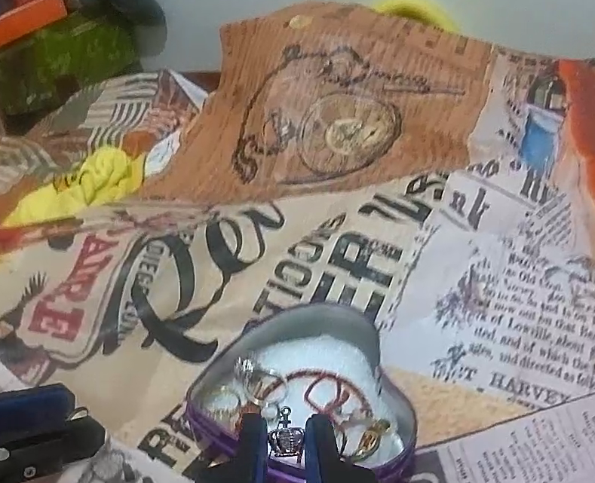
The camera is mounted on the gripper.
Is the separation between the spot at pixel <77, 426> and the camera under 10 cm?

Nope.

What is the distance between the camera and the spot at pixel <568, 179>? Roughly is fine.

47 cm.

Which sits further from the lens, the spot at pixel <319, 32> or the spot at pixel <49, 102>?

The spot at pixel <49, 102>.

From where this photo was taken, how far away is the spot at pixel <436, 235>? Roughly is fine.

30 cm.

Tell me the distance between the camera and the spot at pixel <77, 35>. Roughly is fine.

138 cm.

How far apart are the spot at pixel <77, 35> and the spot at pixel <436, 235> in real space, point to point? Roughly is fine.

155 cm.

